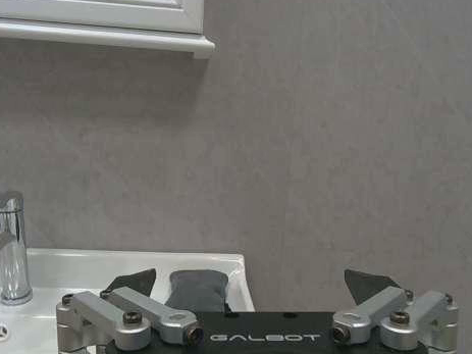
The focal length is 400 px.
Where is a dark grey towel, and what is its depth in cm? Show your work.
Position in the image: (197, 290)
Opposite edges: (171, 291), (225, 291)
Apparent span = 225 − 171 = 54 px
True span ≈ 9.0 cm
Distance from the camera = focal length × true span / apparent span = 400 × 9.0 / 54 = 66.7 cm
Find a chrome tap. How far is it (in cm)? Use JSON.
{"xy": [6, 249], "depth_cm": 63.3}
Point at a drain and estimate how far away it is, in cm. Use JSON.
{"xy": [2, 333], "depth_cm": 62.2}
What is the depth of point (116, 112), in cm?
69.2
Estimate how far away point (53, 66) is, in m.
0.665
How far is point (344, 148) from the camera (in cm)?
75.0
